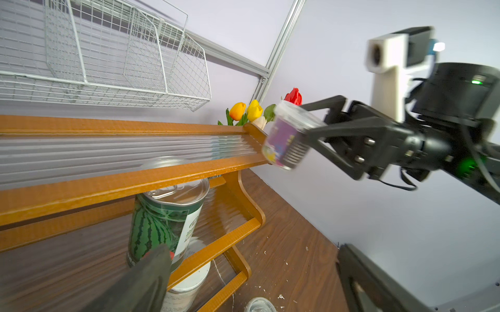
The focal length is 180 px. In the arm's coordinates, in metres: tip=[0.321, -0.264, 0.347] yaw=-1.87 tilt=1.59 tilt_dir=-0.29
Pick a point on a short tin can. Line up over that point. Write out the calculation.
Short tin can: pixel (167, 209)
Spot straight below the gripper: (226, 294)
Error right in the image ≈ -0.063 m
Error up in the image ≈ 0.068 m
Image right, in the arm's axes = (cos(yaw), sin(yaw)) = (cos(-1.87), sin(-1.87)) = (-0.295, -0.956)
Image up, in the arm's axes = (-sin(yaw), cos(yaw)) = (0.956, -0.295)
Move = error right * image right + error up * image up = -0.063 * (-0.295, -0.956) + 0.068 * (0.956, -0.295) = (0.084, 0.040) m
Target = tip + move = (0.321, -0.264) + (0.084, 0.040) = (0.405, -0.224) m
Length of the move = sqrt(0.084^2 + 0.040^2) = 0.093 m
Lined up before the move (within 0.02 m)? 0.093 >= 0.02, so no
